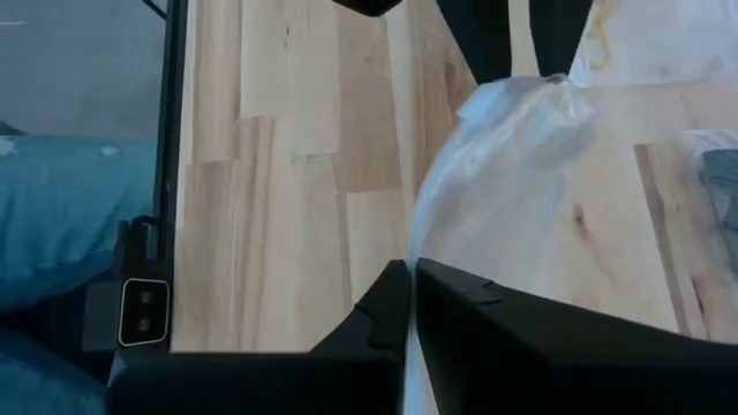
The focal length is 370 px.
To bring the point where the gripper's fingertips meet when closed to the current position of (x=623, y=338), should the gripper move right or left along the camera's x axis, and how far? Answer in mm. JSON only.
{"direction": "right", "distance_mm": 21}

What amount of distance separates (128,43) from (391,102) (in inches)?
51.27

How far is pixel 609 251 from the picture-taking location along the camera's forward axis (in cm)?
26.6

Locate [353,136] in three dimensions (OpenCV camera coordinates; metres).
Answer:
(-0.014, -0.058, 0.302)

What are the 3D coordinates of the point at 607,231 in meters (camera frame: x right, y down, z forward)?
(0.171, 0.016, 0.269)

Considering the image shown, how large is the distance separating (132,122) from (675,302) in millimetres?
1335

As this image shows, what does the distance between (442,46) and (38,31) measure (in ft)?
5.186

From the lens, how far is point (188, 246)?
11.50 inches

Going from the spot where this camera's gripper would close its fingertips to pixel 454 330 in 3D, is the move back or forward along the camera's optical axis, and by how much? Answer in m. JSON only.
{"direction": "back", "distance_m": 0.040}

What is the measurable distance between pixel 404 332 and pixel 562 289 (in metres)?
0.239

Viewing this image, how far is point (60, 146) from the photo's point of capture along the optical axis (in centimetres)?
49.2

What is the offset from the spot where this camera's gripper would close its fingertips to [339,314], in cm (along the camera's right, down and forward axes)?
(-3.3, 5.8, 16.2)

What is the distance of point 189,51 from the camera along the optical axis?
334 millimetres

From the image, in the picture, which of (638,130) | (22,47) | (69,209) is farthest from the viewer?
(22,47)

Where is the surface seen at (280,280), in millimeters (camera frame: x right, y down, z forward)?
(-68, 54, 280)

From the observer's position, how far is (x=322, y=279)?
0.278m

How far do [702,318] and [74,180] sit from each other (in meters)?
0.652

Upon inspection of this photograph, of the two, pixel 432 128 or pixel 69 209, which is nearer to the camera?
pixel 432 128

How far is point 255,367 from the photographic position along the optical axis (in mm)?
34

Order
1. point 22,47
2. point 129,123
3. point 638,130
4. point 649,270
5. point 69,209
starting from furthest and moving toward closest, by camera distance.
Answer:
point 22,47
point 129,123
point 69,209
point 638,130
point 649,270

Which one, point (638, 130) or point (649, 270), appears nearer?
point (649, 270)

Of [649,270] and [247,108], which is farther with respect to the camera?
[247,108]

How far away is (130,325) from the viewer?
237mm

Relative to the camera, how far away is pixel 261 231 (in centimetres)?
29.0

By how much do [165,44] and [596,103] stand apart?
0.374 meters

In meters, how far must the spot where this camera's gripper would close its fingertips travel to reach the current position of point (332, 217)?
0.184

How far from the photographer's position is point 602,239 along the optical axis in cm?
26.8
